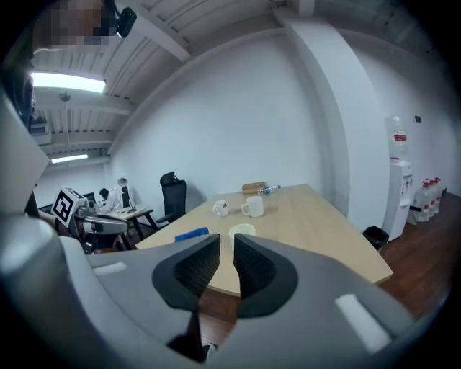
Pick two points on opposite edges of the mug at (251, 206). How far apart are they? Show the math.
Physical span ≈ 11.7 cm
Opposite edges: (241, 206), (263, 206)
Span in pixels = 263 - 241 = 22 px
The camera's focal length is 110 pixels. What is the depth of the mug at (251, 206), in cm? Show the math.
Depth = focal length · physical span / span in pixels = 110 · 11.7 / 22 = 58.5 cm
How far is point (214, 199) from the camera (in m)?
1.115
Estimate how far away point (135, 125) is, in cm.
168.6
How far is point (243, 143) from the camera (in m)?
1.060
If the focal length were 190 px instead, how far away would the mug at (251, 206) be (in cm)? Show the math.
Depth = focal length · physical span / span in pixels = 190 · 11.7 / 22 = 101.0 cm
